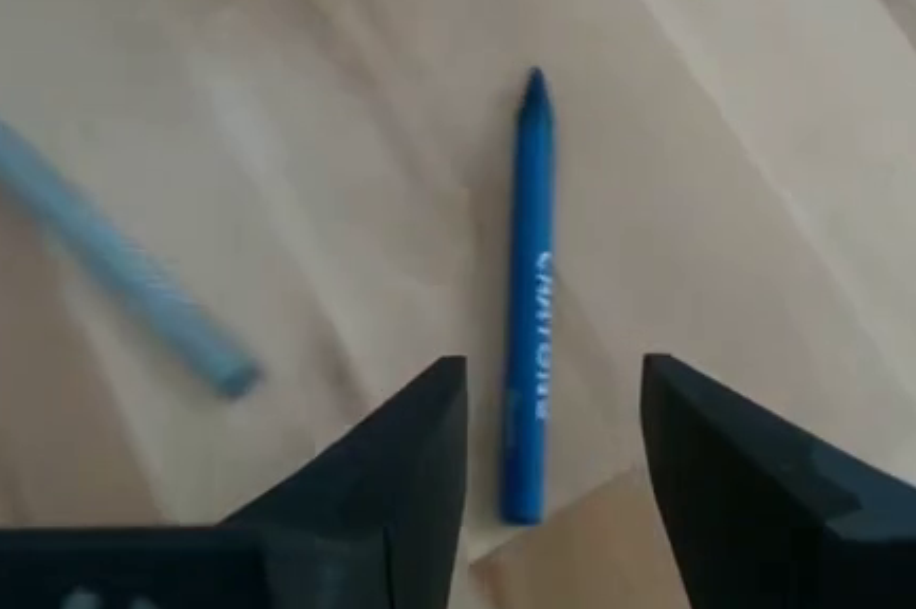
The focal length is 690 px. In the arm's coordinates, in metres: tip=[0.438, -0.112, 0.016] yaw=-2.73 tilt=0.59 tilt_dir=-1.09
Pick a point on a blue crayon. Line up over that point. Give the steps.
Blue crayon: pixel (527, 294)
Spot straight below the gripper: (558, 389)
Offset right in the image ≈ -0.006 m
Offset up in the image ≈ 0.018 m
Image right, in the arm's axes = (cos(yaw), sin(yaw)) = (cos(-2.73), sin(-2.73)) = (-0.916, -0.400)
Image up, in the arm's axes = (-sin(yaw), cos(yaw)) = (0.400, -0.916)
Move = offset right × image right + offset up × image up = -0.006 × (-0.916, -0.400) + 0.018 × (0.400, -0.916) = (0.013, -0.014) m
Target = tip + move = (0.438, -0.112) + (0.013, -0.014) = (0.451, -0.126) m
Distance to move = √(0.013² + (-0.014)²) = 0.019 m
Lined up before the move (within 0.02 m)? 0.019 < 0.02, so yes
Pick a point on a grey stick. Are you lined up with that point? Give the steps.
Grey stick: pixel (106, 275)
Spot straight below the gripper: (558, 389)
Offset right in the image ≈ -0.091 m
Offset up in the image ≈ 0.022 m
Image right, in the arm's axes = (cos(yaw), sin(yaw)) = (cos(-2.73), sin(-2.73)) = (-0.916, -0.400)
Image up, in the arm's axes = (-sin(yaw), cos(yaw)) = (0.400, -0.916)
Move = offset right × image right + offset up × image up = -0.091 × (-0.916, -0.400) + 0.022 × (0.400, -0.916) = (0.092, 0.016) m
Target = tip + move = (0.438, -0.112) + (0.092, 0.016) = (0.530, -0.096) m
Distance to move = √(0.092² + 0.016²) = 0.093 m
Lined up (within 0.02 m)? 0.093 ≥ 0.02, so no
